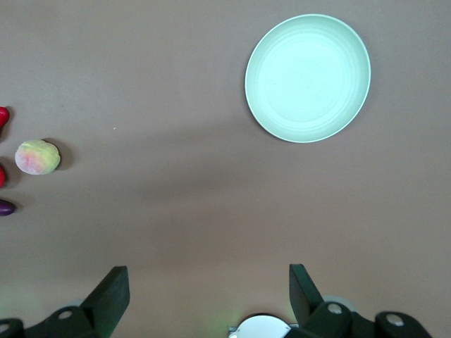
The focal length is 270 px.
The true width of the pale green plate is 0.23 m.
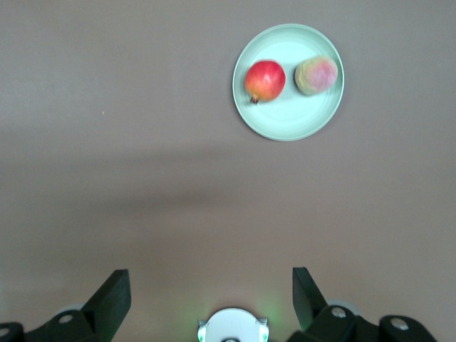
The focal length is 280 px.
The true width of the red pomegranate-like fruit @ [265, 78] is 0.07 m.
